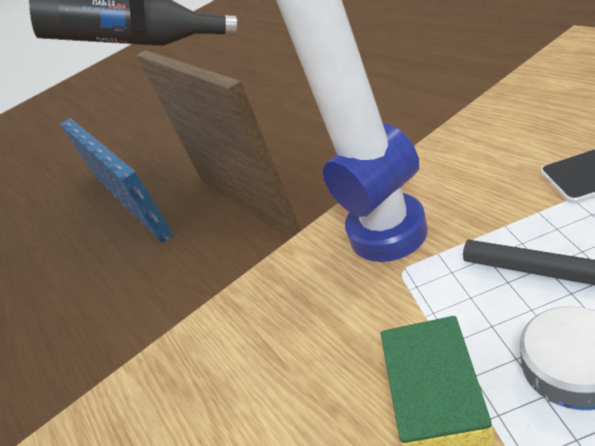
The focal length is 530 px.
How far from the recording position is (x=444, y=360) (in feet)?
1.51

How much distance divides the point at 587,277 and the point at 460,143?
1.004ft

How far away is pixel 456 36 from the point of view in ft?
8.57

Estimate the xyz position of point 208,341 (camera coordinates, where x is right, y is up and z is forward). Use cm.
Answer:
(-10.3, -13.7, 61.2)

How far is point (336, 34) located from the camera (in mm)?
487

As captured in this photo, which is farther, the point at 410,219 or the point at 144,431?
the point at 410,219

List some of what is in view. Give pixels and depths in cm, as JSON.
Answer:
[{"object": "bottle", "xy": [117, 21], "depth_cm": 79.1}, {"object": "sponge", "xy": [435, 386], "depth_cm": 44.4}]

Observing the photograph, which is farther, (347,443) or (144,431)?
(144,431)

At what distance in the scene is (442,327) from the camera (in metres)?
0.49

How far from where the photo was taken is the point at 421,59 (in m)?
2.54

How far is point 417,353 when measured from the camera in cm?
47.3

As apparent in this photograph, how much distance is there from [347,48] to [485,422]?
0.34 meters

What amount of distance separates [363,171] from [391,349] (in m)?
0.18

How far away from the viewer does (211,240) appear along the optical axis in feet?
6.39

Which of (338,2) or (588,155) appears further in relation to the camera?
(588,155)

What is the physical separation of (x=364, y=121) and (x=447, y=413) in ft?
0.93

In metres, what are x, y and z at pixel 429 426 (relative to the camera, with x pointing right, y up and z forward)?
(0.105, -0.161, 0.420)

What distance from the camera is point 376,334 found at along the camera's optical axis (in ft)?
1.79
